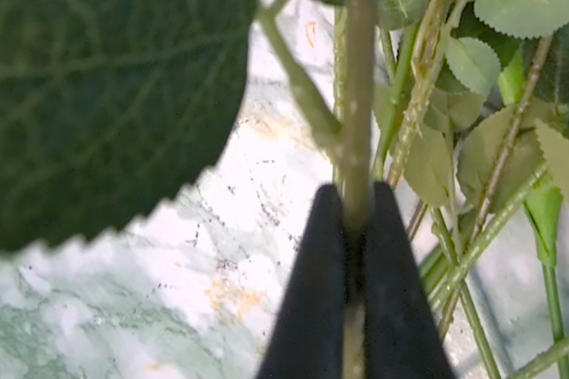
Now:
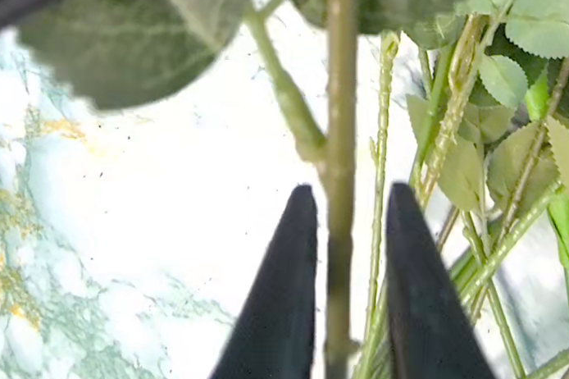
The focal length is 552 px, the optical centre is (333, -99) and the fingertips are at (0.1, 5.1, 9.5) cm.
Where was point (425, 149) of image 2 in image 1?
[388, 141]
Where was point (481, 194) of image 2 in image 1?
[451, 187]
